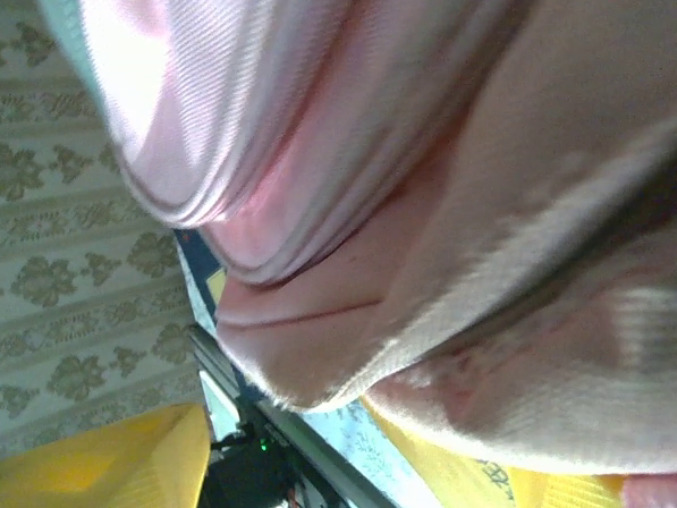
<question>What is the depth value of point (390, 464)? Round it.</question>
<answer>26 cm</answer>
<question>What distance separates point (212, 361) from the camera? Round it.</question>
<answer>59 cm</answer>
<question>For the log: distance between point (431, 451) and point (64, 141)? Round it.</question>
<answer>58 cm</answer>
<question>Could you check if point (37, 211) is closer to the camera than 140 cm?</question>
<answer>yes</answer>
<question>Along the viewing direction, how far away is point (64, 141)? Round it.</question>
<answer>56 cm</answer>
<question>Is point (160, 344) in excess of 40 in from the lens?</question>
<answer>no</answer>
